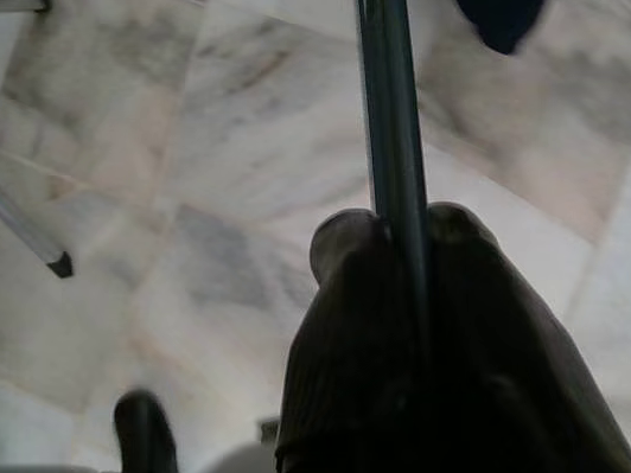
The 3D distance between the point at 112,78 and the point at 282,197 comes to 35.4 centimetres.
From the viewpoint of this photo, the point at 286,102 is 69.9 centimetres away.
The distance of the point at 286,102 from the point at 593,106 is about 43.2 centimetres.
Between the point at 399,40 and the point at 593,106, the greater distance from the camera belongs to the point at 593,106.
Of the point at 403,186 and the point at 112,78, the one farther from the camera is the point at 112,78.
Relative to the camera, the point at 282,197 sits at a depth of 68.1 centimetres.
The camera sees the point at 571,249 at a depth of 61.5 centimetres.
